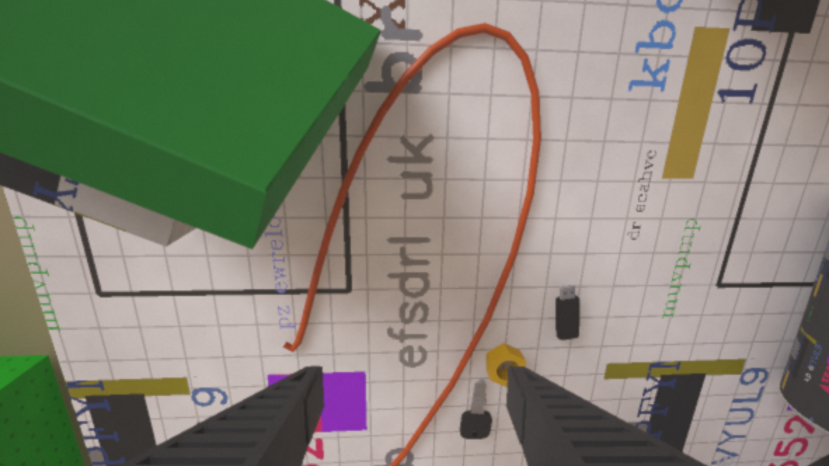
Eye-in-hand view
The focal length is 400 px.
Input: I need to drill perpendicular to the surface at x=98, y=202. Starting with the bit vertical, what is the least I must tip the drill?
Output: 0°
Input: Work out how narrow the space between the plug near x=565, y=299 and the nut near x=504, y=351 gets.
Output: 2.1 cm
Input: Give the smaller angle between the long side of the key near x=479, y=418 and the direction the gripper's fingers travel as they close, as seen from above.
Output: 86°
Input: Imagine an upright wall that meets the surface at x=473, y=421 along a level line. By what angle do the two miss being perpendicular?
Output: 2°
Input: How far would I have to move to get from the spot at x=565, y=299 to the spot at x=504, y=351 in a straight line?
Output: 4.3 cm
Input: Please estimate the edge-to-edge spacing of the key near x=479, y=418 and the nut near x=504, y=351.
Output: 0.6 cm
